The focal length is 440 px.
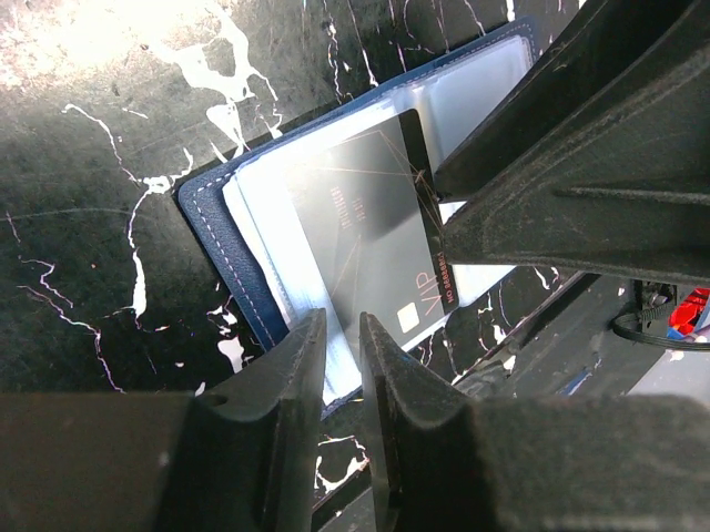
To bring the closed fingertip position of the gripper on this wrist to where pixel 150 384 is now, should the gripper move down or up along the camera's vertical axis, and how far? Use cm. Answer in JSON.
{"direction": "down", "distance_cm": 1.8}

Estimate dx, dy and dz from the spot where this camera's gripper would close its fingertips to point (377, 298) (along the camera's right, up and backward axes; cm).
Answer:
(1.3, 0.7, -1.3)

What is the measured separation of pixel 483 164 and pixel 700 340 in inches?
14.86

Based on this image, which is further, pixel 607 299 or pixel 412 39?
pixel 607 299

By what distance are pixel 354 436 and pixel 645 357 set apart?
282 mm

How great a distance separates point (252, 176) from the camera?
126 millimetres

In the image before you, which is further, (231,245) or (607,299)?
(607,299)

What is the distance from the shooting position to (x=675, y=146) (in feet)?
0.33

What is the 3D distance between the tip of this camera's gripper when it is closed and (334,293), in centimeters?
1.0

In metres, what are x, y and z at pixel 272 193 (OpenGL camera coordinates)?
(-0.022, 0.023, -0.130)

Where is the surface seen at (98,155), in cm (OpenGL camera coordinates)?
(-6.5, 3.0, -11.3)

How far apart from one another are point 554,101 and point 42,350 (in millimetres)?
169

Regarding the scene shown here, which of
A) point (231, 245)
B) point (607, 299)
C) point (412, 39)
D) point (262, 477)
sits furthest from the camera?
point (607, 299)

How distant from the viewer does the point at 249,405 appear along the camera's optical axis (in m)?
0.07

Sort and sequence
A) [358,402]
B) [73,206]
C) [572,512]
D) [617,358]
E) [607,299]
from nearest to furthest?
[572,512] → [73,206] → [358,402] → [607,299] → [617,358]

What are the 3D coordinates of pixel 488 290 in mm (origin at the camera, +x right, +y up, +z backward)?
(70, -11, -215)

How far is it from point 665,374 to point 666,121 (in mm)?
376

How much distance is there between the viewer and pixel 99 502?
29mm

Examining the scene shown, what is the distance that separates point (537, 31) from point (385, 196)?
0.11 meters

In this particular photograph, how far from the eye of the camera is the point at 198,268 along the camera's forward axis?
135 mm

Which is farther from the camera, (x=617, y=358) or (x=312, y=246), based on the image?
(x=617, y=358)

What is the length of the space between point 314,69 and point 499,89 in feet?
0.26

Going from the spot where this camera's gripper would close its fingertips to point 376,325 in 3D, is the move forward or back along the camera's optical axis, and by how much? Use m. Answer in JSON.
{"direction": "back", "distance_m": 0.019}

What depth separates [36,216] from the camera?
109 millimetres

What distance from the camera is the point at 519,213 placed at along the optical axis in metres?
0.12

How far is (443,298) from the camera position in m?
0.18

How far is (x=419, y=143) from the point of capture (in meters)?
0.15
